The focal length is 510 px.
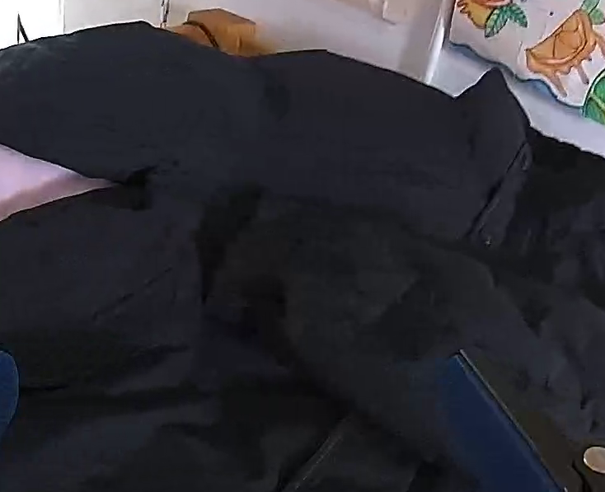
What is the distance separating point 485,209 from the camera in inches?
16.31

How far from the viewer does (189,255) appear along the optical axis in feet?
1.040

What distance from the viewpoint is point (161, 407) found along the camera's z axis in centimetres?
24.4

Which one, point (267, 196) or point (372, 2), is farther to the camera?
point (372, 2)

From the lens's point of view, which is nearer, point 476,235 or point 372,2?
point 476,235

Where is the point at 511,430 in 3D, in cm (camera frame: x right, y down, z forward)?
(3.9, 3.4, 8.3)

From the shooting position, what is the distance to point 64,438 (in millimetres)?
200

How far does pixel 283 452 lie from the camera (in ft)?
0.829

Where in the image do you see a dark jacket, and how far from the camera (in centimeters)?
(238,292), 31.5 centimeters

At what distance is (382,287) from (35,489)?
22.2 centimetres

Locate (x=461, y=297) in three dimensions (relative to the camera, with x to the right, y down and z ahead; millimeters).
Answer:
(101, 34, 310)

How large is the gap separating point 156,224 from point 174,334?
0.075 meters

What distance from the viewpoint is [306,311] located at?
30.4 cm

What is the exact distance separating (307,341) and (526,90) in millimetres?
444

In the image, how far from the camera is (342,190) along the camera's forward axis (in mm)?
379

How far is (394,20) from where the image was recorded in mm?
624

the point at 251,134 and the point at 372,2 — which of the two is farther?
the point at 372,2

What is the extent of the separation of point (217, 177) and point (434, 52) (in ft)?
1.289
